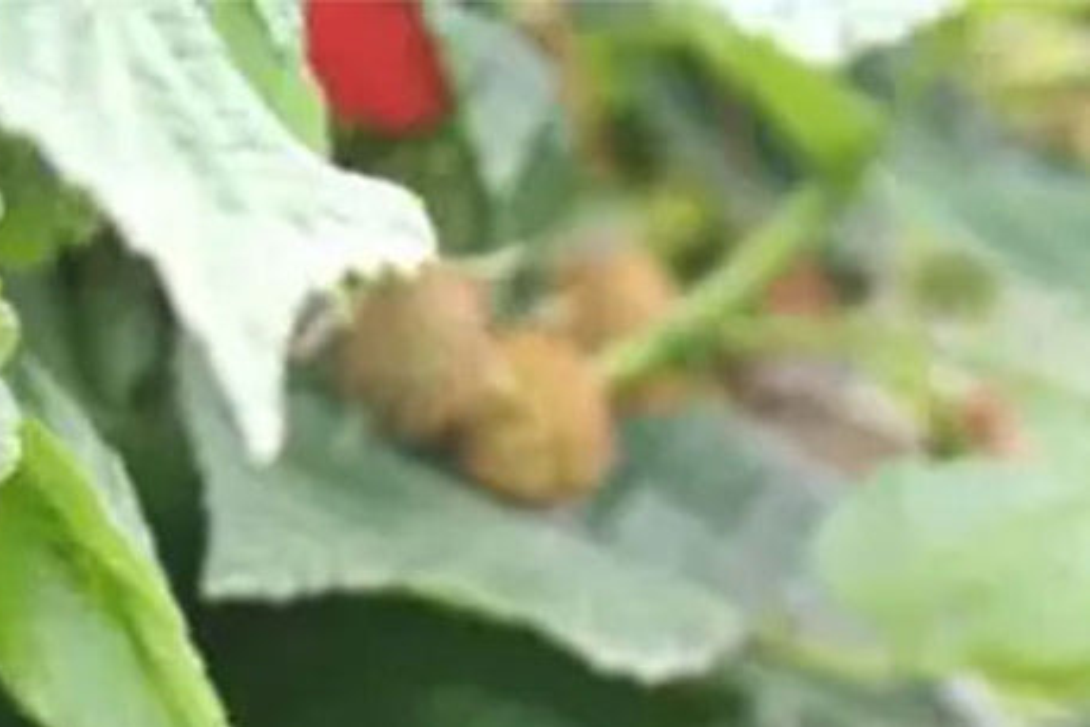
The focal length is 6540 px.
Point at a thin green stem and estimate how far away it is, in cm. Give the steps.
Pixel: (727, 283)
Edge pixels: (611, 386), (848, 181)
Apparent size = sqrt((848 - 611)^2 + (386 - 181)^2) = 313 px
Actual size ≈ 2.6 cm
Depth = focal length * actual size / apparent size = 6540 * 2.6 / 313 = 54.3 cm
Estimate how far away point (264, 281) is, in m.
0.319
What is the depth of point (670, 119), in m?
0.559
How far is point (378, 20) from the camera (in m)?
0.457
